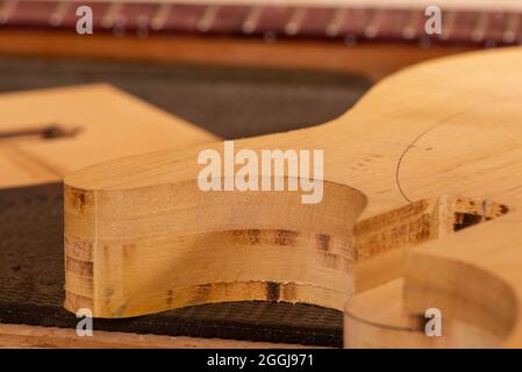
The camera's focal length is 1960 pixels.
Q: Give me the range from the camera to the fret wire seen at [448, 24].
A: about 7.4 feet
